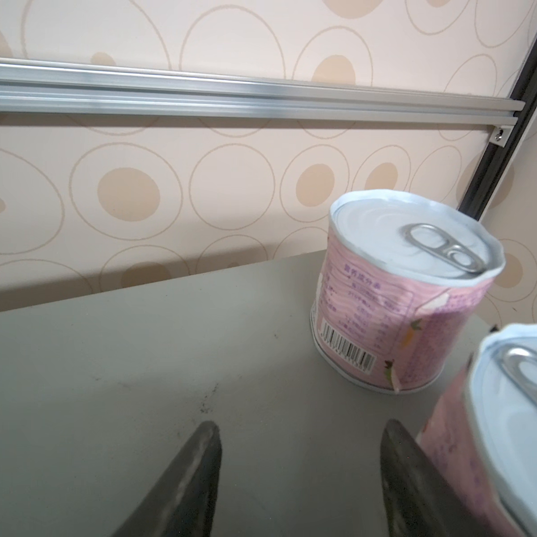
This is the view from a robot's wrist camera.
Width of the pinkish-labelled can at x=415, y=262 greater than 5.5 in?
no
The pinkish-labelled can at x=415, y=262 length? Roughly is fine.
It's about 9 cm long.
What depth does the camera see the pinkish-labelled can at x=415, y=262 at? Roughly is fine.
About 11 cm from the camera.
